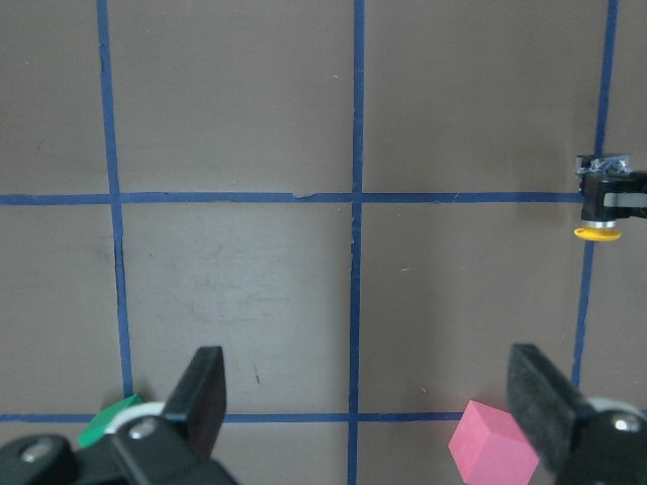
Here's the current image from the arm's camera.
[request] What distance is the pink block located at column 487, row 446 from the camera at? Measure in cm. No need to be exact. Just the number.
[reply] 45
